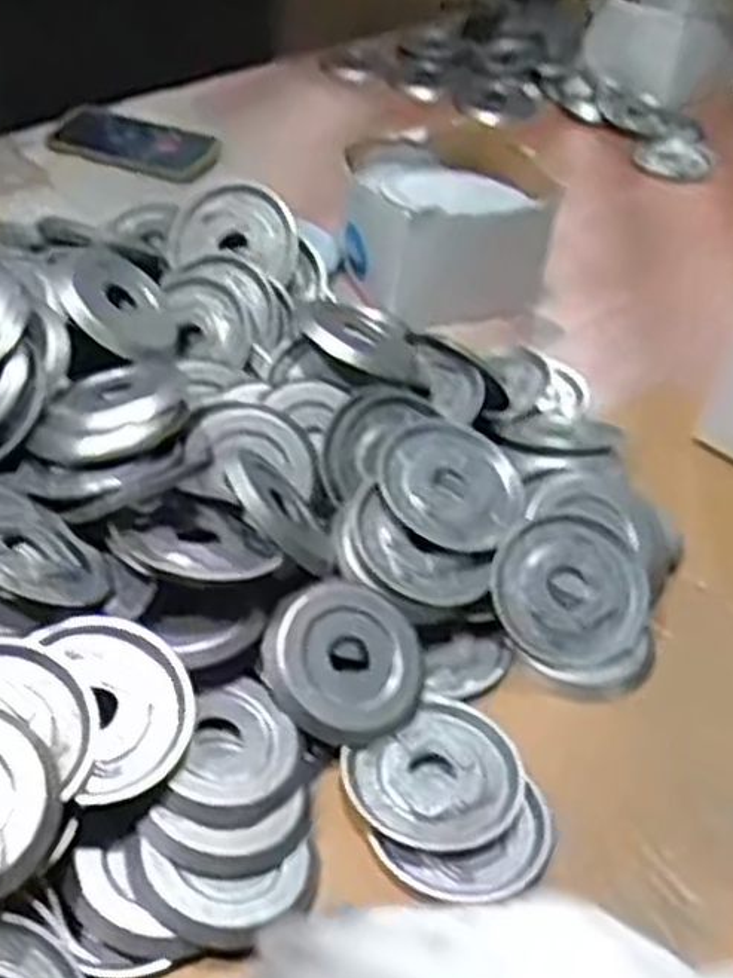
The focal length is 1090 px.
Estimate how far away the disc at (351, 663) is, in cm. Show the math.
Edge pixels: (339, 581), (339, 747)
Physical size ≈ 8.2 cm
Size in pixels = 747 - 581 = 166 px
Depth = focal length · physical size / size in pixels = 1090 · 8.2 / 166 = 53.8 cm
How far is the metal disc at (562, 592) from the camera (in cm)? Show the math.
Edge pixels: (490, 592), (651, 592)
Physical size ≈ 8.8 cm
Size in pixels = 651 - 490 = 161 px
Depth = focal length · physical size / size in pixels = 1090 · 8.8 / 161 = 59.6 cm
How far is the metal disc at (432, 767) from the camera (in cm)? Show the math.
Edge pixels: (340, 778), (527, 778)
Physical size ≈ 8.9 cm
Size in pixels = 527 - 340 = 187 px
Depth = focal length · physical size / size in pixels = 1090 · 8.9 / 187 = 51.9 cm
